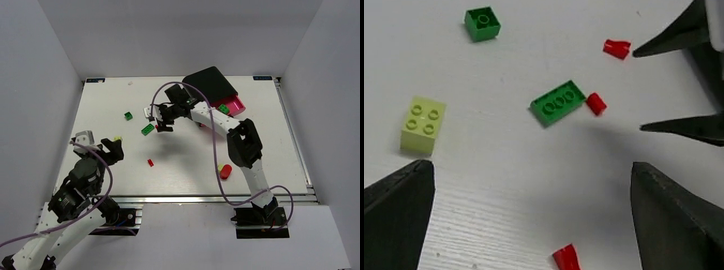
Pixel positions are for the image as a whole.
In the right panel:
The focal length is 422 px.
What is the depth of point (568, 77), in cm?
52.5
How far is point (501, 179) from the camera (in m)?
0.43
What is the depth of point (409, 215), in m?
0.12
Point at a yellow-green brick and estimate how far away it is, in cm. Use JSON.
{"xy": [422, 124], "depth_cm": 39.1}
